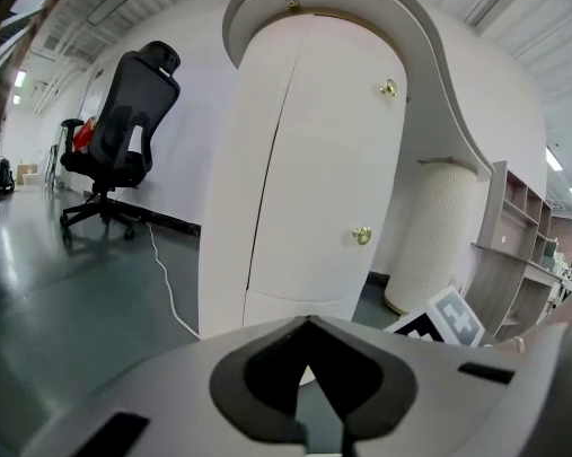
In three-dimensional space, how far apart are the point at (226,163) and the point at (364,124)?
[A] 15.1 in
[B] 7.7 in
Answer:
[B]
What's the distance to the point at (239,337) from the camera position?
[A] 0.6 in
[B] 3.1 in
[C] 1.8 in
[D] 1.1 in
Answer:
[B]
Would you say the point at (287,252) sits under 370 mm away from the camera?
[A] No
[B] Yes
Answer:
[B]
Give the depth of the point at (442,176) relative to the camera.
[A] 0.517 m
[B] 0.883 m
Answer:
[A]
